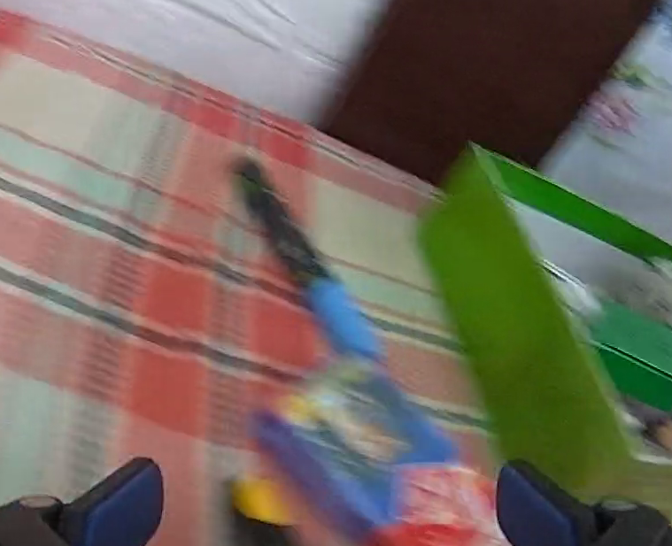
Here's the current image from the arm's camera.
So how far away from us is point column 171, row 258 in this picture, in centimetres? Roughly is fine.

27

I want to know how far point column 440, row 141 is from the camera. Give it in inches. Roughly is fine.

18

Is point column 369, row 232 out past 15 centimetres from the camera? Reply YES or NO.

YES

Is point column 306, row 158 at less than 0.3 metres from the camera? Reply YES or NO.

NO

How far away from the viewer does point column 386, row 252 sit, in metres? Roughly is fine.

0.35

